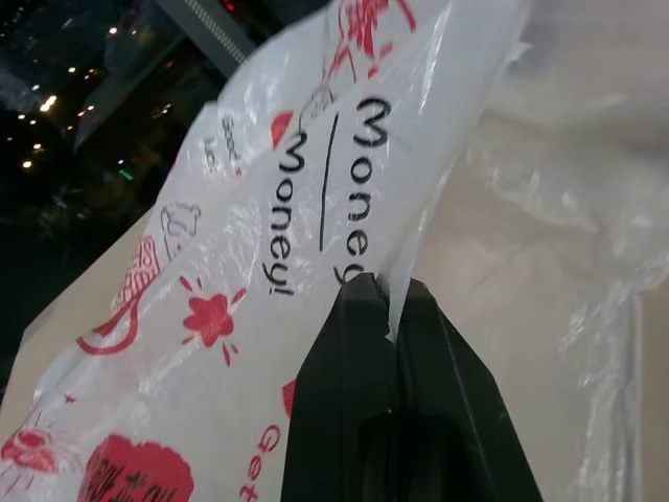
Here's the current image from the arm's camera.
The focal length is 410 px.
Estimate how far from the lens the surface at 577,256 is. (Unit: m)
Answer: 0.17 metres
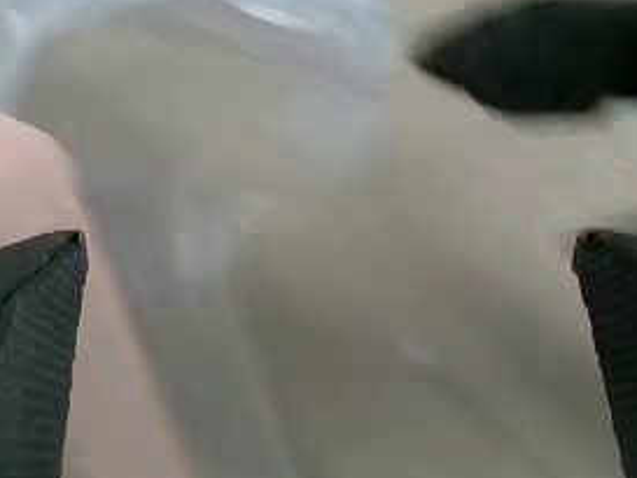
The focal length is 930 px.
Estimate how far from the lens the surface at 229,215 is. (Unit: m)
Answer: 0.29 metres
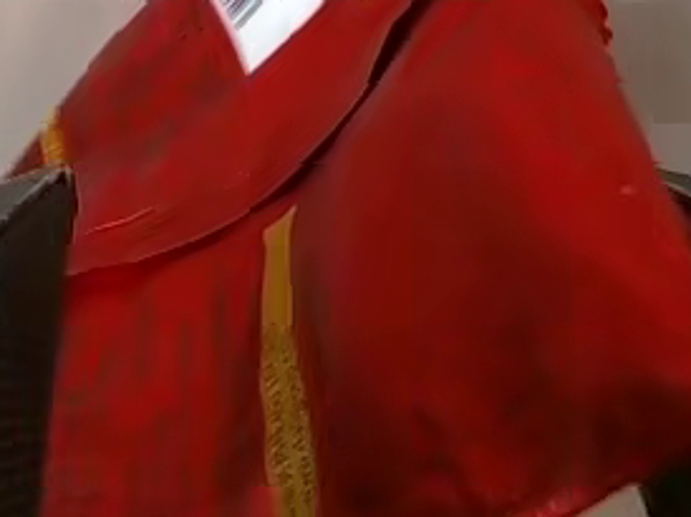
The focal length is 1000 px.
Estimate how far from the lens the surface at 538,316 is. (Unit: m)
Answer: 0.07 metres
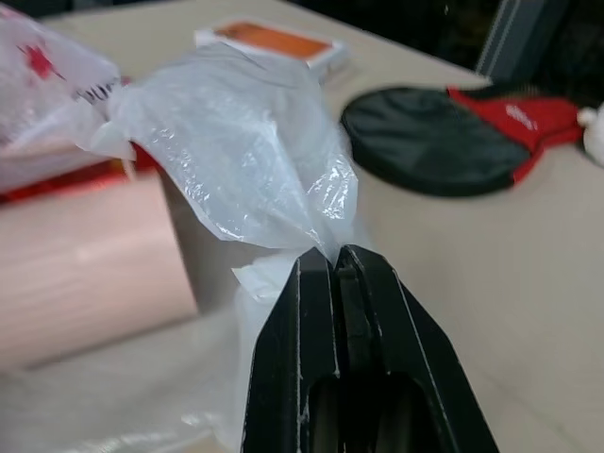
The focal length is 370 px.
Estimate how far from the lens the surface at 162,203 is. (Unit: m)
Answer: 0.16 metres
